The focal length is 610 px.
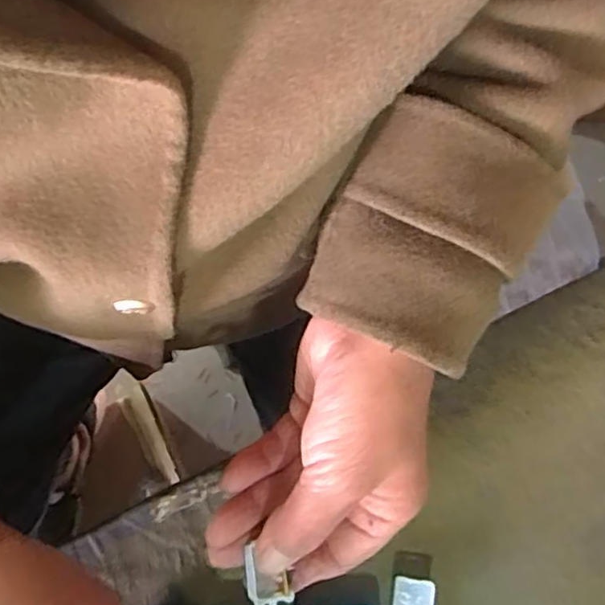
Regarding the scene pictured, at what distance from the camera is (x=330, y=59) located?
0.580 feet

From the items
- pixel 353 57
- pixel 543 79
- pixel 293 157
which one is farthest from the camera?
pixel 543 79

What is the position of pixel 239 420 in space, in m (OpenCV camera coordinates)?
(-0.101, 0.181, 0.994)

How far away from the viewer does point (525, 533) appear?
34.0 cm

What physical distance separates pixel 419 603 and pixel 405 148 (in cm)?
22.1

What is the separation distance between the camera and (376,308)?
9.77 inches

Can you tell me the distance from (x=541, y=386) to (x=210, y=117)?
240 mm

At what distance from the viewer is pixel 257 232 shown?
26.2cm

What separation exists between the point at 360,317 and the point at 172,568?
174 millimetres

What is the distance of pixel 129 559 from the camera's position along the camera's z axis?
1.066 feet

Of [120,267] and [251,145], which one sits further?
[120,267]

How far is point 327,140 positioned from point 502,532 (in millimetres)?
245

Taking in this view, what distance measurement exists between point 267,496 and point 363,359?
3.46 inches

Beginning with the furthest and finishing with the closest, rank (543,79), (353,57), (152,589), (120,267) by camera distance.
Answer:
1. (152,589)
2. (543,79)
3. (120,267)
4. (353,57)

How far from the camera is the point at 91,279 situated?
22.5 centimetres

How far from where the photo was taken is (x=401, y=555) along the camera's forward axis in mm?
335

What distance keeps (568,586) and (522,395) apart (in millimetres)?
95

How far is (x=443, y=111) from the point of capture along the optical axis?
0.812ft

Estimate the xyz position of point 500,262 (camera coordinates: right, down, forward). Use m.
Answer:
(0.080, -0.018, 0.252)

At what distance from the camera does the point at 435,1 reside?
16.0 centimetres

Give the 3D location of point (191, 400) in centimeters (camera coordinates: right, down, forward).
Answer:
(-18.3, 15.5, 102.2)

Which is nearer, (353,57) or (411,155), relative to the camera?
(353,57)

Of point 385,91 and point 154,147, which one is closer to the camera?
point 385,91
